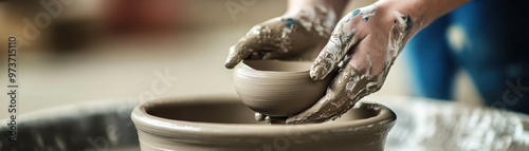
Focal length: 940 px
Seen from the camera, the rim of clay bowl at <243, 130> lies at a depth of 1.051 meters.
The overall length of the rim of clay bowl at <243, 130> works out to 0.293 meters.
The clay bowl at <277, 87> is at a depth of 1.143 meters.
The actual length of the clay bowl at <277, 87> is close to 0.111 meters.
